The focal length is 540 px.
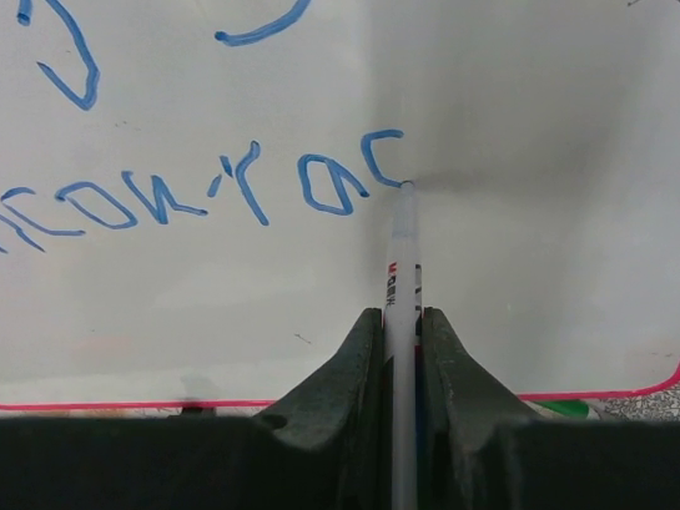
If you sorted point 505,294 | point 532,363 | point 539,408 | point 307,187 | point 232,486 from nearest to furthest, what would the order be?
point 232,486 < point 307,187 < point 505,294 < point 532,363 < point 539,408

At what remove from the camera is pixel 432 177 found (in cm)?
17.3

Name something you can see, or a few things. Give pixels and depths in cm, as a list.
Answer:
- marker (404, 241): 14.0 cm

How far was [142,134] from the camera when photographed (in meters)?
0.18

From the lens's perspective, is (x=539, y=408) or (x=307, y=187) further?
(x=539, y=408)

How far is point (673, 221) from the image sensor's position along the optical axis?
0.562 feet

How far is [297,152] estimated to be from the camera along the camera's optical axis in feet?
0.57

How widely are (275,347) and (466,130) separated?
0.15 metres

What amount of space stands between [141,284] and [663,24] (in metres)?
0.21

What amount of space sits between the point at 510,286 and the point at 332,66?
112 millimetres

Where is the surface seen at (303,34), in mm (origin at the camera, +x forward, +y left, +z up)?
(144, 9, 58)

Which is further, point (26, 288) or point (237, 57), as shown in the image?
point (26, 288)

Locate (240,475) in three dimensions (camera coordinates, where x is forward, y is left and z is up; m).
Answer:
(0.030, 0.005, -0.012)

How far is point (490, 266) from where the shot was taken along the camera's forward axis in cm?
20.1

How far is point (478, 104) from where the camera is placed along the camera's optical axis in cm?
15.0

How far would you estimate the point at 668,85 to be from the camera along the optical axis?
13.7 centimetres

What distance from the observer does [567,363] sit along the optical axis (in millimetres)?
250

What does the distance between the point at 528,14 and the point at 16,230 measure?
0.664 ft
